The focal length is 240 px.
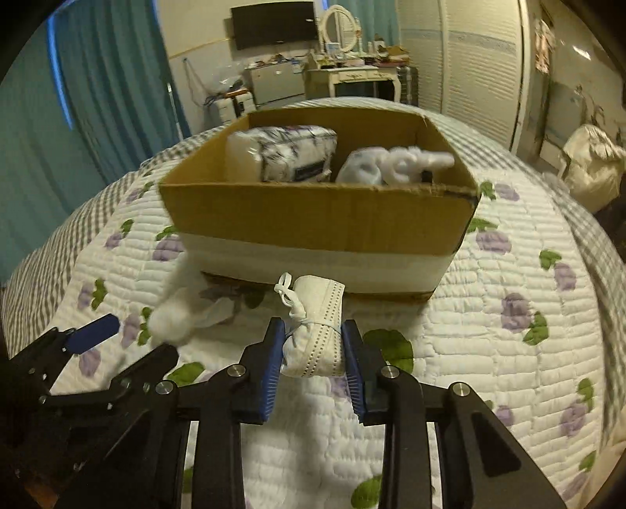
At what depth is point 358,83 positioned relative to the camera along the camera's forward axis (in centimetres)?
179.0

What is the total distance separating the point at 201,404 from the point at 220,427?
0.017 m

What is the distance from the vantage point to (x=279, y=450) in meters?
0.127

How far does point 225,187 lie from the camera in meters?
0.125

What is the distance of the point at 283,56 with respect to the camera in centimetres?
135.5

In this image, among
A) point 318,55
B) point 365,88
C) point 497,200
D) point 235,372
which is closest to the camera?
point 235,372

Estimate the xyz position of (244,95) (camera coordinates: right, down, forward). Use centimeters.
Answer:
(-46.6, -115.1, 132.5)

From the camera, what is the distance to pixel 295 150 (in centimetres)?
20.1

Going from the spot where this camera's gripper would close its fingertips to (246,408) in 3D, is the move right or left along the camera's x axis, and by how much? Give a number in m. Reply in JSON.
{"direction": "left", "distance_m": 0.021}

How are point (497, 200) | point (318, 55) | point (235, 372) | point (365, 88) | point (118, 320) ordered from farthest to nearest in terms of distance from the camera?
point (365, 88) → point (318, 55) → point (497, 200) → point (118, 320) → point (235, 372)

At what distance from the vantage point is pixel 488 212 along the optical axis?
24.1cm

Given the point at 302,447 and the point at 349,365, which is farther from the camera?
the point at 302,447

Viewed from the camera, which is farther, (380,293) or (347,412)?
(380,293)

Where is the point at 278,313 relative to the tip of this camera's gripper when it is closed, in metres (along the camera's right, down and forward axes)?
(-0.029, 0.005, 0.065)

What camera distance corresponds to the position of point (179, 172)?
160 millimetres

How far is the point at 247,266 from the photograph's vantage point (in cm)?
17.6

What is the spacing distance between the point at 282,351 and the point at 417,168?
15.1cm

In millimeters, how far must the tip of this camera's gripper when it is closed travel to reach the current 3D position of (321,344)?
25

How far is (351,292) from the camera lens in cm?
18.3

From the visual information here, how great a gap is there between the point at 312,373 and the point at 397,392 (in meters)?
0.047

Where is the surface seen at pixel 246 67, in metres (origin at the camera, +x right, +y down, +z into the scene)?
(-0.488, -1.447, 1.312)

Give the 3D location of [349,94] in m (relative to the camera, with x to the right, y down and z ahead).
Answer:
(0.346, -1.557, 1.834)

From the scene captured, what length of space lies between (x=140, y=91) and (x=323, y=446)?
2322 mm

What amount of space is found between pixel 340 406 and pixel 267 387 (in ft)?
0.324

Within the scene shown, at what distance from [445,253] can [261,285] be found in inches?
5.74

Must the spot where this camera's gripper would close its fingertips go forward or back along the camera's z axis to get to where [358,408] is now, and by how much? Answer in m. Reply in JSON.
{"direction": "back", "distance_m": 0.060}

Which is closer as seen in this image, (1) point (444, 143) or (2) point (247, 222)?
(2) point (247, 222)
